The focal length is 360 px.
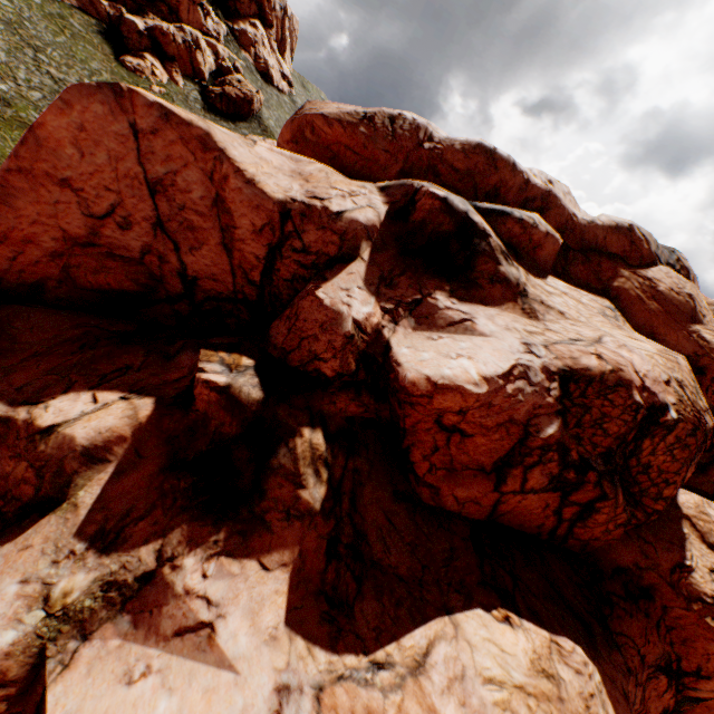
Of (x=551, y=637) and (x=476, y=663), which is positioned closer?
(x=476, y=663)

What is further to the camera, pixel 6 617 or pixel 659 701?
pixel 659 701

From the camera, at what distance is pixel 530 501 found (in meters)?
15.2

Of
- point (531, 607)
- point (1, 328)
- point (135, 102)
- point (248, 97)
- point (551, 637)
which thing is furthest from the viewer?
point (248, 97)

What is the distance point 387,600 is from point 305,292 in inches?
510

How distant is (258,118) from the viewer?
5716 cm

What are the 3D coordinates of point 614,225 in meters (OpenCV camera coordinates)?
(19.35, -9.86, 26.86)

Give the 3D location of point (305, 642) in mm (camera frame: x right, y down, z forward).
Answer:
(-1572, 8639, 10820)

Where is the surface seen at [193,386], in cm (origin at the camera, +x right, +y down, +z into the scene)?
(-682, 123, 1489)

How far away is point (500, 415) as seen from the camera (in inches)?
569

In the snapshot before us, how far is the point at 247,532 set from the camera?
1290 cm

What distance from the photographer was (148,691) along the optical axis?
9.81 metres

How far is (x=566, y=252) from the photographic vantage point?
1014 inches

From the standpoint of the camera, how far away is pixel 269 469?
13.6 metres

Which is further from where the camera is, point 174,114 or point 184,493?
point 174,114

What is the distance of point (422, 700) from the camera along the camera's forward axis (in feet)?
31.7

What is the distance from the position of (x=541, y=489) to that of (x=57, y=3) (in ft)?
230

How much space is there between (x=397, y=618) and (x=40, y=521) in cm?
1224

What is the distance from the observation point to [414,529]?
556 inches

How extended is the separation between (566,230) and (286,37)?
273 feet

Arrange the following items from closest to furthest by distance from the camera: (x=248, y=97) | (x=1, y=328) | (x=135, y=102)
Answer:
(x=1, y=328)
(x=135, y=102)
(x=248, y=97)

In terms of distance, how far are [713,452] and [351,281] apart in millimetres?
30466

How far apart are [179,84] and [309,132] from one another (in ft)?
130
